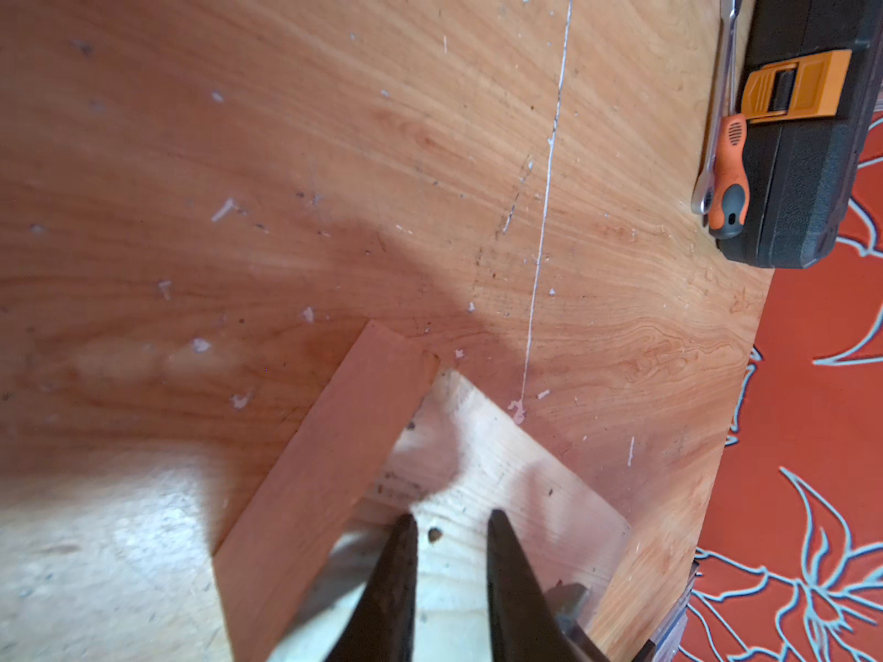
(1) Relative to the gripper, how far over to the left or right is the pale wooden block seen at column 484, row 453 (cm)?
Solution: 1.1 centimetres to the right
(2) By how much should the gripper move forward to bring its tips level with the pale wooden block seen at column 484, row 453 (cm)?
Solution: 1.7 centimetres
